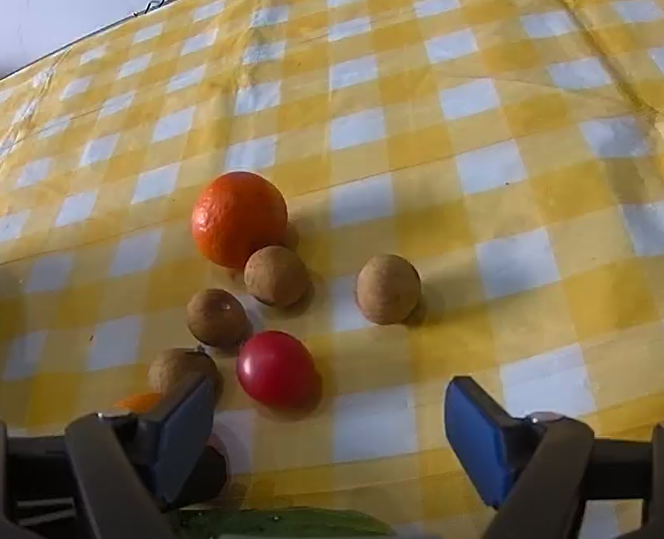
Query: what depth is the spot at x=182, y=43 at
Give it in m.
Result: 0.460 metres
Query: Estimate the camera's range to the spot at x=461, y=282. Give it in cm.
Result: 23.5 centimetres
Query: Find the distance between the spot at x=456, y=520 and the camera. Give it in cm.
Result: 17.9 centimetres
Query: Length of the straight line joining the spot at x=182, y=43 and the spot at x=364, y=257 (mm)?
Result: 301 millimetres
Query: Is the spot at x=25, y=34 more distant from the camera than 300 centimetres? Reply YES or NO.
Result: NO
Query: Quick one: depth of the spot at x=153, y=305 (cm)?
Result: 28.2 centimetres
